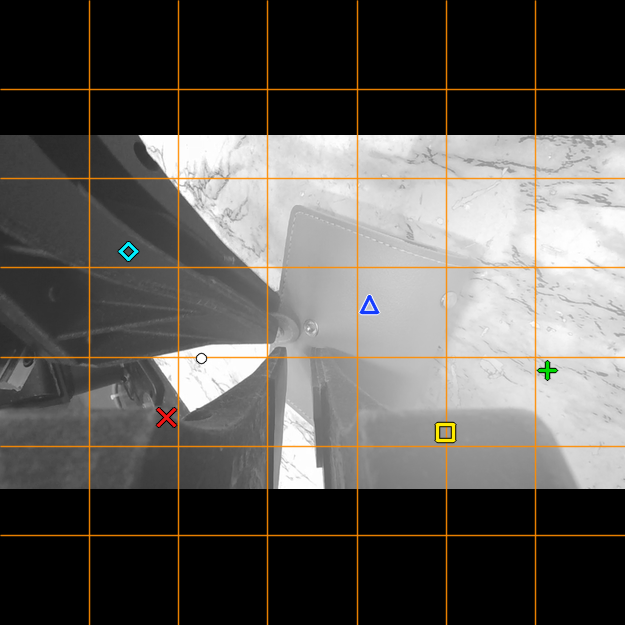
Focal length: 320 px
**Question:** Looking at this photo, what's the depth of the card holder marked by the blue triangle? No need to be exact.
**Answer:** 13 centimeters

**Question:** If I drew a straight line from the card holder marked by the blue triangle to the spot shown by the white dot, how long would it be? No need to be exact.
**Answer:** 19 centimeters

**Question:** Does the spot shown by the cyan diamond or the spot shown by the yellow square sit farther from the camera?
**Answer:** the spot shown by the cyan diamond

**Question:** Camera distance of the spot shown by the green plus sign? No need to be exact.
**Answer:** 11 centimeters

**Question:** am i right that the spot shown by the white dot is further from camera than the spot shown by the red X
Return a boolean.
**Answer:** true

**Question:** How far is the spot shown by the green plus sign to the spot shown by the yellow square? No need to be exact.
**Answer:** 10 centimeters

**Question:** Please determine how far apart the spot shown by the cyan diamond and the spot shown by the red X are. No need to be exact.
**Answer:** 7 centimeters

